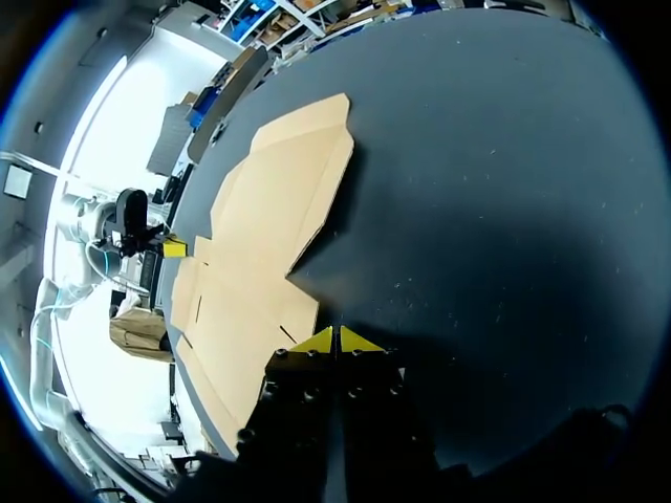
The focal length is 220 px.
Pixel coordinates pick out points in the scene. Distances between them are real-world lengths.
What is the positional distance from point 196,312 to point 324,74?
398 millimetres

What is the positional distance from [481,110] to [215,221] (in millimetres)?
343

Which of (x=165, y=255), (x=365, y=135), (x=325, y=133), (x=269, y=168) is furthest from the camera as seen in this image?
(x=165, y=255)

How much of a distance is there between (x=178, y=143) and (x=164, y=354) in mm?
2529

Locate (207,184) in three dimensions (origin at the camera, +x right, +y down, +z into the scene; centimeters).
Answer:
(-29.8, -15.2, 42.3)

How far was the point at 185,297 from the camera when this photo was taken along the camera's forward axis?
310mm

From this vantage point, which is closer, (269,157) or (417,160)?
(417,160)

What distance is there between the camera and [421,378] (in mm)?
88

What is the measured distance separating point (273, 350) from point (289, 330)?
2.7cm

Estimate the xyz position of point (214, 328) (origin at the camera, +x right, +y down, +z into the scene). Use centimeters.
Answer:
(-15.2, 9.4, 22.9)

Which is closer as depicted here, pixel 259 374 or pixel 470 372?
pixel 470 372

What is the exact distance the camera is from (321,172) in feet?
0.557

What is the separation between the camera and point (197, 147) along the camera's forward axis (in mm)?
1312

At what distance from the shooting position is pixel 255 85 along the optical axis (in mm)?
1584

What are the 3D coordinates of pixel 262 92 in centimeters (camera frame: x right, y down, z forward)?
(-17.8, -37.6, 40.0)

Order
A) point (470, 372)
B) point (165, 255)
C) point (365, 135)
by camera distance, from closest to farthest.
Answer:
point (470, 372)
point (365, 135)
point (165, 255)

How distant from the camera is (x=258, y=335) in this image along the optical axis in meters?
0.171

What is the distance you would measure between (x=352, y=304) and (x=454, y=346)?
0.201ft

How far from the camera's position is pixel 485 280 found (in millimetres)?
83

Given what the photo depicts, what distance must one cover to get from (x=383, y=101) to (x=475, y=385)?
204 millimetres

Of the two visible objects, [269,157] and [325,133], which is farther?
[269,157]

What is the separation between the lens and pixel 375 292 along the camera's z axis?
11.7 centimetres

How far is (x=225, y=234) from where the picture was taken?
0.259 m
